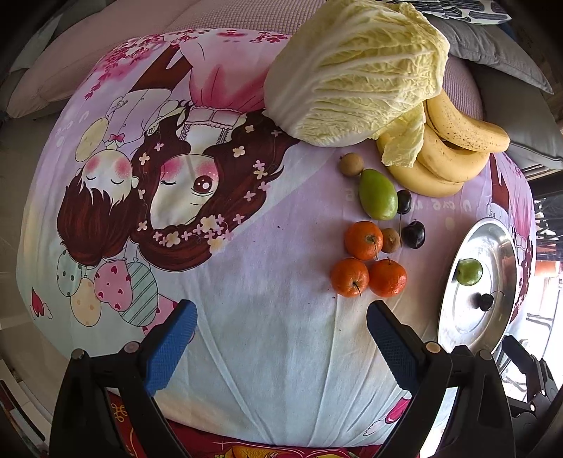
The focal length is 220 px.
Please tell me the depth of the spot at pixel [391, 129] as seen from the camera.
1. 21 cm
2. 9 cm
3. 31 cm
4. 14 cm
4.
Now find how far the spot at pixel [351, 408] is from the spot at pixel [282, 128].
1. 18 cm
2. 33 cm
2.
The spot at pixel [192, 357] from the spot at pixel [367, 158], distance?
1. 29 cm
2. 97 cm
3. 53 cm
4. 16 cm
1.
